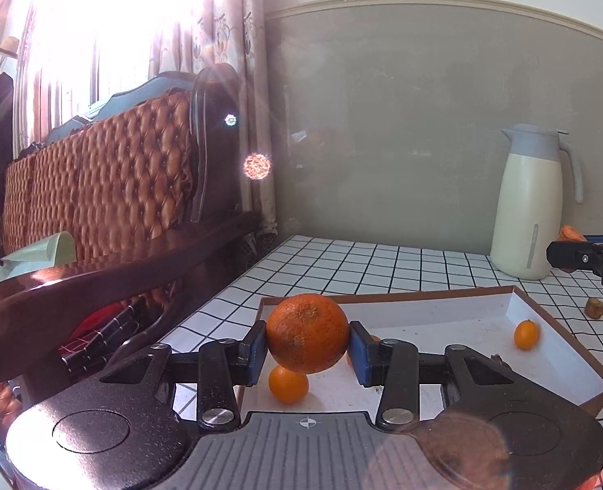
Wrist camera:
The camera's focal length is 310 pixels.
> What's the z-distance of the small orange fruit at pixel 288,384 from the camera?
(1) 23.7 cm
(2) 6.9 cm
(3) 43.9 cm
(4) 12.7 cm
1
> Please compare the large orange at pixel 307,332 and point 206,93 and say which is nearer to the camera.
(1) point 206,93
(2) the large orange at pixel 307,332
2
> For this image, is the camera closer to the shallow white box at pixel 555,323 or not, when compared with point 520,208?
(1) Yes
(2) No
1
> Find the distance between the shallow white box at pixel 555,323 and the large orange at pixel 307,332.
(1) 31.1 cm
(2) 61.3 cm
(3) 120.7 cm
1
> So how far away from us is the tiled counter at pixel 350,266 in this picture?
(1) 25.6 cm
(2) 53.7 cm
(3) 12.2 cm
2
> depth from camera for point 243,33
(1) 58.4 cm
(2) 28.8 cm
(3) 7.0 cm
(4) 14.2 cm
1
